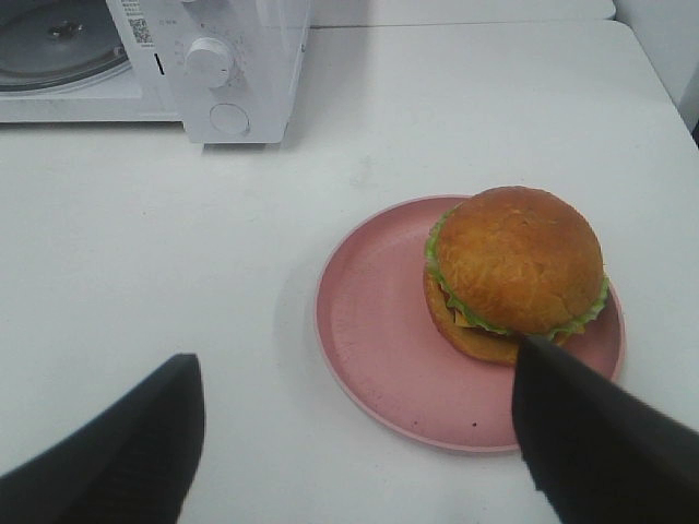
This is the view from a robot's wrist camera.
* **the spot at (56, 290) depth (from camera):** 0.451m.
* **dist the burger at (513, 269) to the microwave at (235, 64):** 0.293m.
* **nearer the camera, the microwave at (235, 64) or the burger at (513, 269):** The burger.
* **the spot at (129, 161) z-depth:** 0.551m.
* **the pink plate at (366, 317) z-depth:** 0.415m.
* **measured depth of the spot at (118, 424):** 0.087m.
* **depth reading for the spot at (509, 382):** 0.377m.
